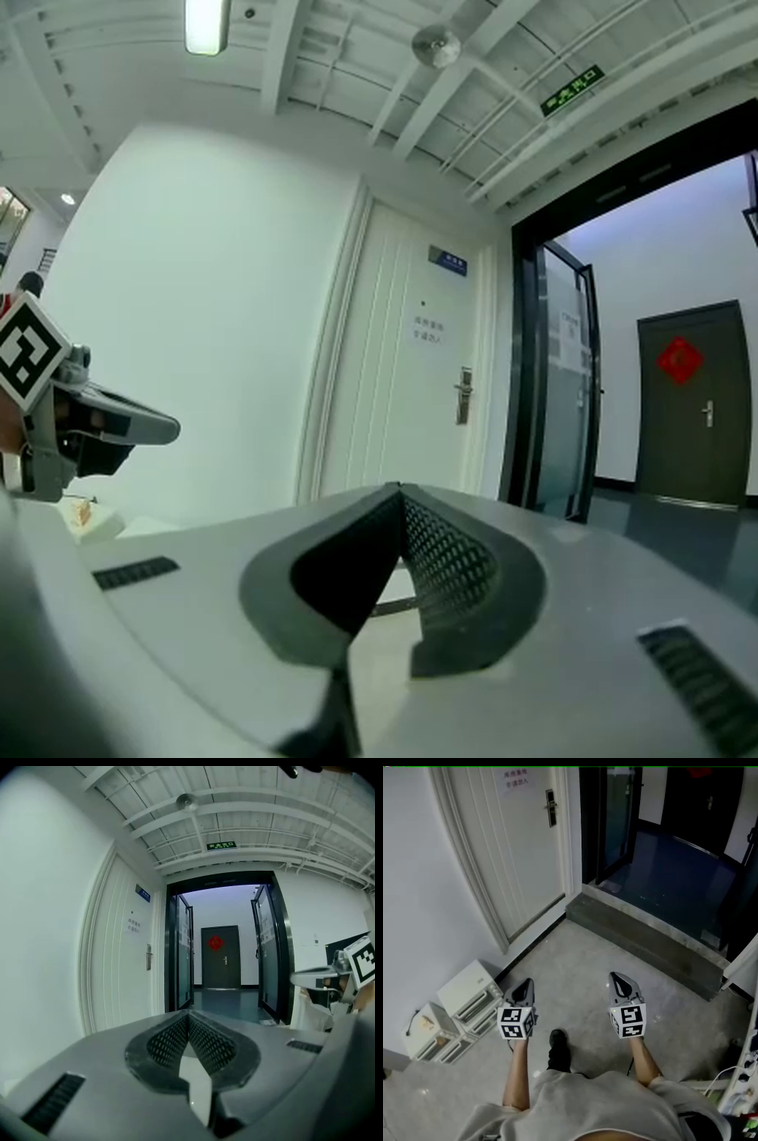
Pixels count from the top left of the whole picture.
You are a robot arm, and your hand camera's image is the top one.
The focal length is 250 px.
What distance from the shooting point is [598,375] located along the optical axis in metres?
1.656

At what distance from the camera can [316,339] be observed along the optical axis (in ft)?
3.664

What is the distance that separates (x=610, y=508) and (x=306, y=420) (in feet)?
11.355

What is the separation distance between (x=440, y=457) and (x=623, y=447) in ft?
10.179

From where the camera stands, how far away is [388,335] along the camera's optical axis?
1.303 m

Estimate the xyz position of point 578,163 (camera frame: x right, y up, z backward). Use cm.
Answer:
(138.7, 153.0, -111.5)

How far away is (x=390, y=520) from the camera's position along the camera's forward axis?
101mm

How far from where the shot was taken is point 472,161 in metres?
1.428

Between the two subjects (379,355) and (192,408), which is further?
(379,355)

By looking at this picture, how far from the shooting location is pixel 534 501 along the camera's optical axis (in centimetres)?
136.3

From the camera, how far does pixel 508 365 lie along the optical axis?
1554 mm

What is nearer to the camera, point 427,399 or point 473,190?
point 427,399

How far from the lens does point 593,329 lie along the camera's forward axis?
1700 millimetres

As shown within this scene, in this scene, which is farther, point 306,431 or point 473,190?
point 473,190

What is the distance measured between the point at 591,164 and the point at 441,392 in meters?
1.886

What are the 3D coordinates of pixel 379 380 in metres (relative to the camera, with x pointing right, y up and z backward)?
(-0.001, -0.009, -1.269)

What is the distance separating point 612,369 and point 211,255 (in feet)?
14.588
